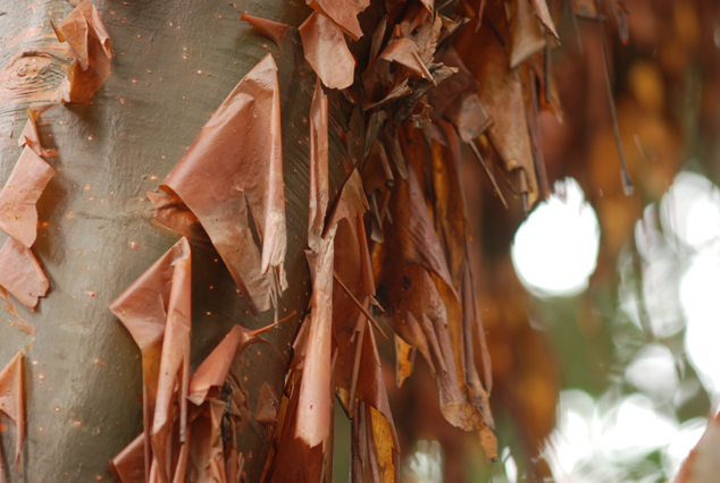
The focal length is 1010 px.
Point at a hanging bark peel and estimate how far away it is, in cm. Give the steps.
Pixel: (242, 184)
Endpoints: (237, 84), (253, 311)
Size in pixels = sqrt((253 - 237)**2 + (311 - 84)**2) = 228 px
True size ~ 8.0 cm
Distance from the camera = focal length * true size / size in pixels = 1010 * 8.0 / 228 = 35.4 cm
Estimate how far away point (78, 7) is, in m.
0.366
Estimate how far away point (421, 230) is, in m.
0.488
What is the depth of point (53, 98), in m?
0.363
